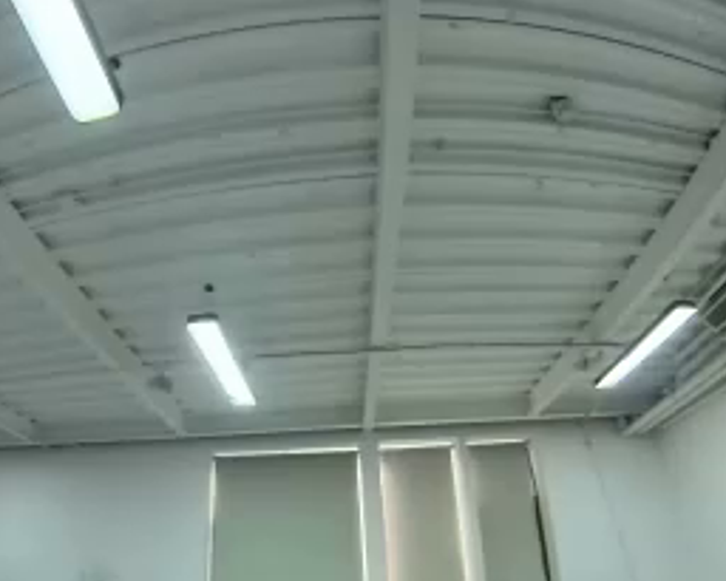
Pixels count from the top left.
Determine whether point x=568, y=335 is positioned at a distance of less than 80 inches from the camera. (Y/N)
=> N
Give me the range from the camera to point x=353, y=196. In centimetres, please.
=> The depth is 233.1 centimetres.
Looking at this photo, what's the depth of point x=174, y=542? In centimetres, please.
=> Roughly 358.5 centimetres from the viewpoint.
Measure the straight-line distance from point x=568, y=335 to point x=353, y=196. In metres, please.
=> 2.341 metres
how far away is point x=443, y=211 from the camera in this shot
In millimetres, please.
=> That's 2464 millimetres.
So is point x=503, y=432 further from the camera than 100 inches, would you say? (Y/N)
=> Y
